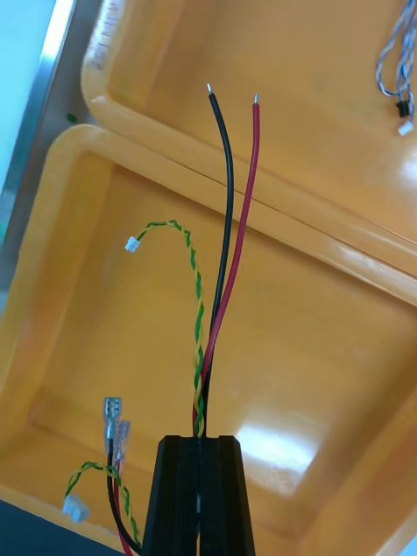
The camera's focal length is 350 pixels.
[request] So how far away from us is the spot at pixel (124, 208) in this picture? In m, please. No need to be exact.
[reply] About 0.27 metres from the camera.
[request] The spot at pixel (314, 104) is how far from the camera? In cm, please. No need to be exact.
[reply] About 24 centimetres.
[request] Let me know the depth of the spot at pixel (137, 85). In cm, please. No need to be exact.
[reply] I'd say 23 centimetres.
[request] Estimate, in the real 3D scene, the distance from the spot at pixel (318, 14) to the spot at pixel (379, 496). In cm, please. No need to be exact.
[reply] Looks like 38 centimetres.
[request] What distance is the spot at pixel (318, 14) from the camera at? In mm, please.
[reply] It's roughly 227 millimetres from the lens.
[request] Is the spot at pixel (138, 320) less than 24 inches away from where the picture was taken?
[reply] Yes
